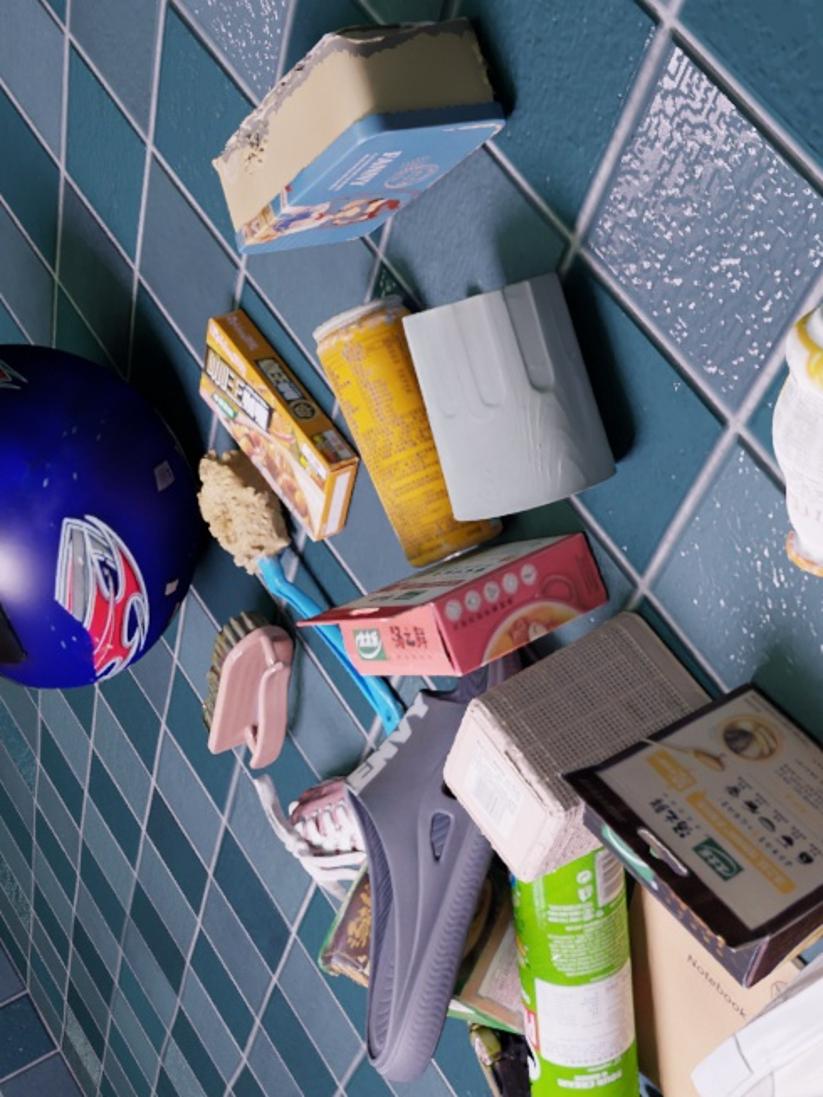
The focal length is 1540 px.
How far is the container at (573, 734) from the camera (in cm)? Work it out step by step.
Edge pixels: (472, 819), (682, 665)
Real size across the view ≈ 13.5 cm
Apparent size = √((682 − 472)² + (819 − 665)²) = 260 px
Depth = focal length × real size ÷ apparent size = 1540 × 13.5 ÷ 260 = 80.0 cm
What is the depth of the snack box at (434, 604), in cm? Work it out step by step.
Edge pixels: (349, 659), (594, 556)
Real size across the view ≈ 14.4 cm
Apparent size = √((594 − 349)² + (659 − 556)²) = 266 px
Depth = focal length × real size ÷ apparent size = 1540 × 14.4 ÷ 266 = 83.4 cm
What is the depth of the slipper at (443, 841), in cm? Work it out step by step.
Edge pixels: (462, 677), (405, 1081)
Real size across the view ≈ 23.3 cm
Apparent size = √((462 − 405)² + (1081 − 677)²) = 408 px
Depth = focal length × real size ÷ apparent size = 1540 × 23.3 ÷ 408 = 87.9 cm
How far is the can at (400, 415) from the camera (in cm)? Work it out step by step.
Edge pixels: (350, 309), (457, 553)
Real size across the view ≈ 15.1 cm
Apparent size = √((457 − 350)² + (553 − 309)²) = 266 px
Depth = focal length × real size ÷ apparent size = 1540 × 15.1 ÷ 266 = 87.4 cm
